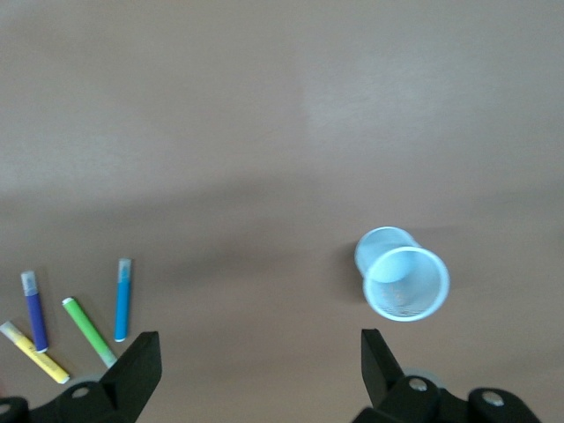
The gripper needs to line up with the blue cup; what side-to-side move does that take?
Answer:
176 millimetres to the right
If the hand keeps moving straight where it points, how far until the fingertips are level with the blue cup?
Answer:
About 281 millimetres
